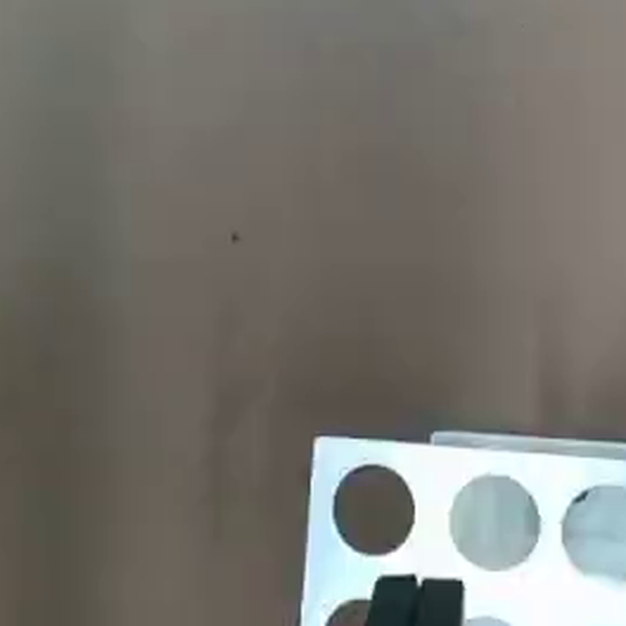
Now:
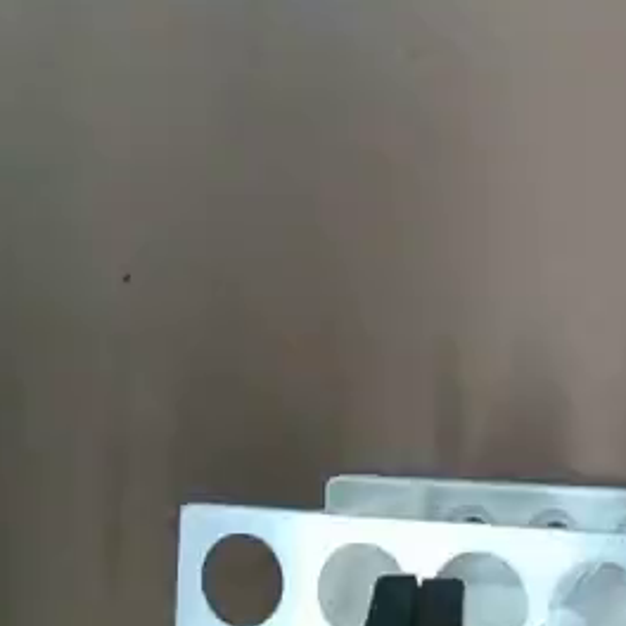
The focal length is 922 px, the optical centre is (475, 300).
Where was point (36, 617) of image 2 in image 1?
[140, 565]
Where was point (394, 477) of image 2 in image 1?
[497, 435]
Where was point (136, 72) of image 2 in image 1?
[249, 43]
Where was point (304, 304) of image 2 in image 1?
[411, 267]
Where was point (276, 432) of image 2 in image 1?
[380, 390]
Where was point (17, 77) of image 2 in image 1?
[134, 47]
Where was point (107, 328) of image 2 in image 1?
[216, 287]
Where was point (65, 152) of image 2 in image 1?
[178, 119]
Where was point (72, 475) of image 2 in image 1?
[178, 428]
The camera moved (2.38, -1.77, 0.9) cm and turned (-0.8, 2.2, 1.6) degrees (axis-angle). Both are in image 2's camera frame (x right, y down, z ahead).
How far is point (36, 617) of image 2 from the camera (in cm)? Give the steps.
Same point in image 1: (140, 565)
Lens distortion: small
Without the rotation = (140, 565) rotated by (0.8, -2.2, -1.6) degrees = (108, 565)
Disparity in x = 108 - 36 = 72 px
Pixels from centre = 108 - 475 = -367 px
Depth = (focal length · move right - pixels from centre · move ahead) / disparity = (922 · 2.38 - (-367) · 0.9) / 72 = (2194.36 - (-330.3)) / 72 = 2524.66 / 72 = 35.1 cm
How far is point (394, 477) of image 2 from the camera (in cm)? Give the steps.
Same point in image 1: (497, 435)
Lens distortion: small
Without the rotation = (497, 435) rotated by (0.8, -2.2, -1.6) degrees = (465, 422)
Disparity in x = 465 - 394 = 71 px
Pixels from centre = 465 - 475 = -10 px
Depth = (focal length · move right - pixels from centre · move ahead) / disparity = (922 · 2.38 - (-10) · 0.9) / 71 = (2194.36 - (-9)) / 71 = 2203.36 / 71 = 31.0 cm
